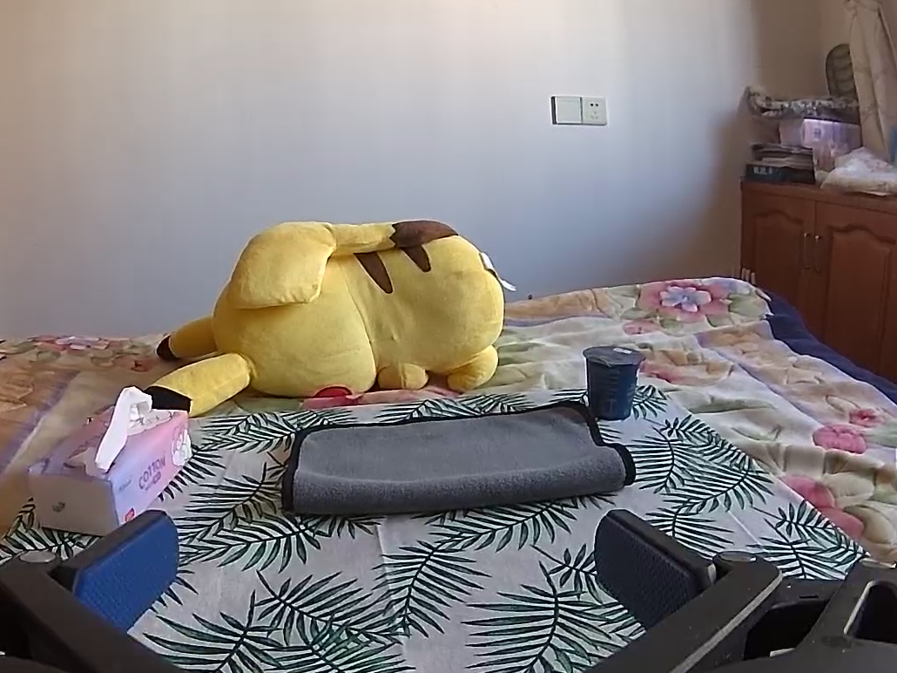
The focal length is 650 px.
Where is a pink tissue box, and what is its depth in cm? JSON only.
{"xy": [72, 499], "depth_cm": 45.8}
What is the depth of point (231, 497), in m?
0.531
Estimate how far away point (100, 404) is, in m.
0.781
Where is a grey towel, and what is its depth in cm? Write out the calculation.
Location: (411, 476)
Opposite edges: (283, 478), (620, 446)
Span in pixels = sqrt((620 - 283)**2 + (478 - 446)**2) = 339 px
Actual span ~ 27.9 cm
Distance = focal length * actual span / span in pixels = 650 * 27.9 / 339 = 53.5 cm
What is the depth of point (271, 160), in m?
1.691
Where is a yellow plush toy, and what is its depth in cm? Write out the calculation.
Location: (320, 307)
Opposite edges: (320, 223), (334, 387)
Span in pixels = sqrt((334 - 320)**2 + (387 - 223)**2) = 165 px
Actual span ~ 20.9 cm
Distance = focal length * actual span / span in pixels = 650 * 20.9 / 165 = 82.3 cm
